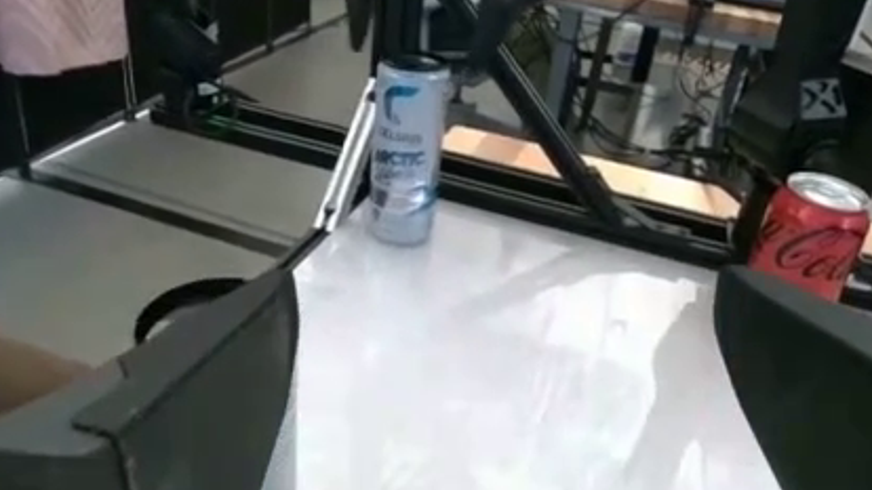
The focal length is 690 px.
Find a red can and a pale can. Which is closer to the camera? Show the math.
Red can: at (803, 232), depth ≈ 47.0 cm
Pale can: at (407, 154), depth ≈ 54.6 cm
Depths: 47.0 < 54.6
Closer to the camera: red can
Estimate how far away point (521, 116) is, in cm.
61.2
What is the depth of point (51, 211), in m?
2.040
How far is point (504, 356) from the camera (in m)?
0.475
